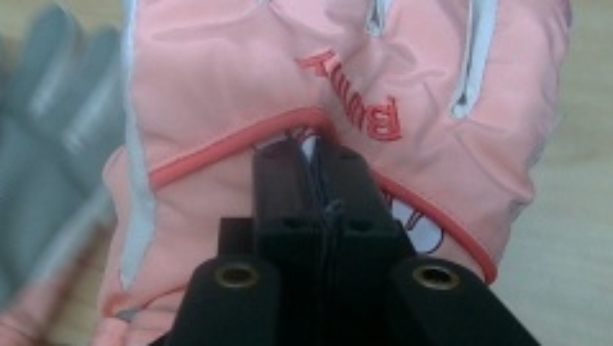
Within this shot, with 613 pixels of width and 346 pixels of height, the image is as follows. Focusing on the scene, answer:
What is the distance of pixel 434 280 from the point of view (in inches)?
3.02

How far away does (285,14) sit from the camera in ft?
0.42

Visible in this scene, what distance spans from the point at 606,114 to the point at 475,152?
0.17 meters

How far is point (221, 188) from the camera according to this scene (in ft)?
0.38

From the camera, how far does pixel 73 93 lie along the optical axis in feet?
0.78

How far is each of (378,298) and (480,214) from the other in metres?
0.06

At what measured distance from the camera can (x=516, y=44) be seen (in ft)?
0.49

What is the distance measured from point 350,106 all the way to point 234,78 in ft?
0.09

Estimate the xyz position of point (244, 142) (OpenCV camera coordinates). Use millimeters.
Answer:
(-13, -6, 115)

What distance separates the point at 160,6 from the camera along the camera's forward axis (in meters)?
0.12

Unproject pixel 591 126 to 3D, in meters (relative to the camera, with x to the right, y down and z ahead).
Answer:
(0.126, -0.021, 0.263)

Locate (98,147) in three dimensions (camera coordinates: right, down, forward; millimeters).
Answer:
(-87, -11, 226)

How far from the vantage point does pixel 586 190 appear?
247 mm

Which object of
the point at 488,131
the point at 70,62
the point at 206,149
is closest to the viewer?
the point at 206,149

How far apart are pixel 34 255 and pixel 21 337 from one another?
0.097 feet

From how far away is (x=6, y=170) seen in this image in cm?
20.6

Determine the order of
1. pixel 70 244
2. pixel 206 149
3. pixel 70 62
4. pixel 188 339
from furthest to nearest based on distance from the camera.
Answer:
pixel 70 62 > pixel 70 244 > pixel 206 149 > pixel 188 339

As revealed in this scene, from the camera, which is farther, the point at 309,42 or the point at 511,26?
the point at 511,26

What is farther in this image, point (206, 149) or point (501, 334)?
point (206, 149)

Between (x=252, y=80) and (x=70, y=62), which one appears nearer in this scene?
(x=252, y=80)

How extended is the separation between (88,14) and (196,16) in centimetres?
20.4

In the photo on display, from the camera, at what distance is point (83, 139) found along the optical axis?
0.23 m
